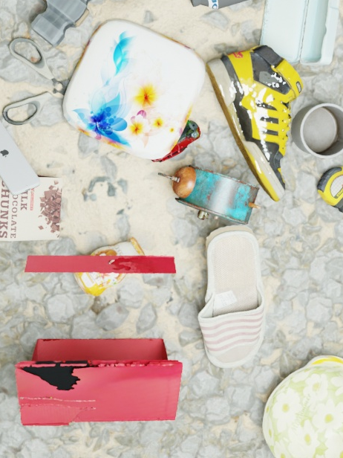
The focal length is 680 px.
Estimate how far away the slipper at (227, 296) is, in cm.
105.9
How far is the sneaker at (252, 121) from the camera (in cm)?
104.6
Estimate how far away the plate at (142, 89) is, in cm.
102.4
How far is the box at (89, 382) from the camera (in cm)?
92.3
